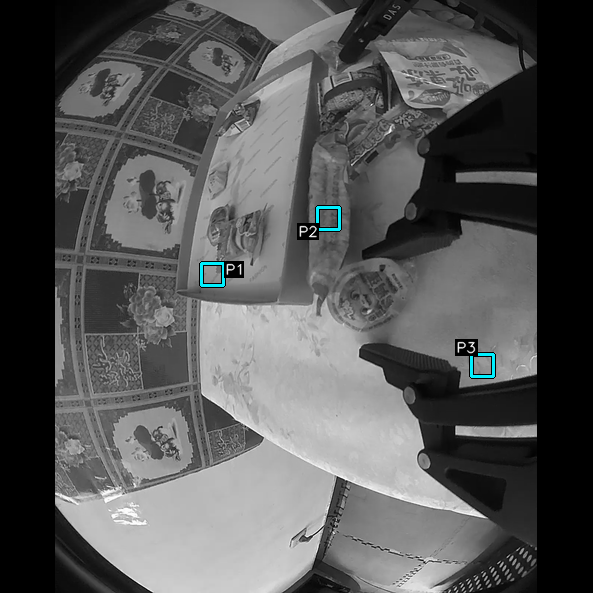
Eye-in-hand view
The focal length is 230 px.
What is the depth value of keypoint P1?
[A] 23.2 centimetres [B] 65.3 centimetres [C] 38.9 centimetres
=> A
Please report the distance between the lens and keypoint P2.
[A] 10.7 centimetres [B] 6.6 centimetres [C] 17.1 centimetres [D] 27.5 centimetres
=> A
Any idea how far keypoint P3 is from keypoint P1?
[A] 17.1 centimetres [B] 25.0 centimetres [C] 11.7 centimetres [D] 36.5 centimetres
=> B
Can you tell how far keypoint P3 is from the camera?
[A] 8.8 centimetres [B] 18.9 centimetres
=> A
